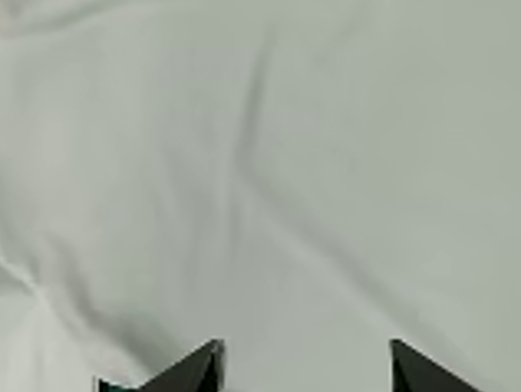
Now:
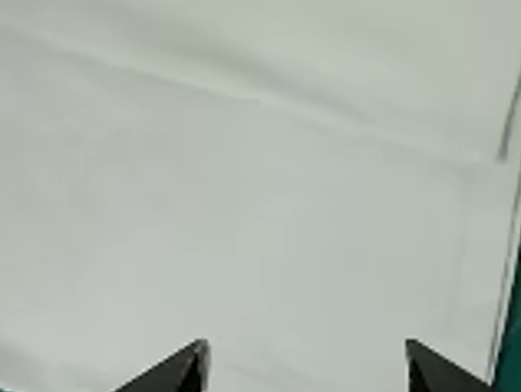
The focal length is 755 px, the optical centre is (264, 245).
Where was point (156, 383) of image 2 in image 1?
on the gripper
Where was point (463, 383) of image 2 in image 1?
on the gripper
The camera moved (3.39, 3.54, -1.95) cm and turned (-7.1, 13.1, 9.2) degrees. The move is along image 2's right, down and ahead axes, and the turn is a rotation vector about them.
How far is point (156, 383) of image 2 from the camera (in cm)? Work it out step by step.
In image 1: it moves with the camera, so can't triangulate
Estimated depth ≈ 14.2 cm
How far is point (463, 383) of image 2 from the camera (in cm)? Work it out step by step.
In image 1: it moves with the camera, so can't triangulate
Estimated depth ≈ 13.9 cm
